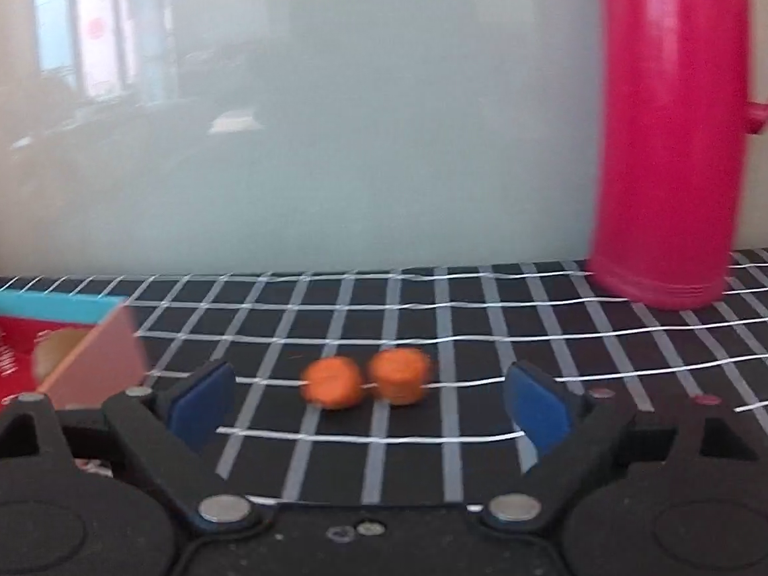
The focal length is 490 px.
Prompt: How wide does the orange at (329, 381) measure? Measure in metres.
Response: Close to 0.035 metres.

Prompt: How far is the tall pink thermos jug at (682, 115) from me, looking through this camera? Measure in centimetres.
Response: About 29.6 centimetres.

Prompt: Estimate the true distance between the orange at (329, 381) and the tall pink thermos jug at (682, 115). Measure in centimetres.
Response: Somewhere around 30.3 centimetres.

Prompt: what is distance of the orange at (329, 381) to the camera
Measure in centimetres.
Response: It's 27.1 centimetres away.

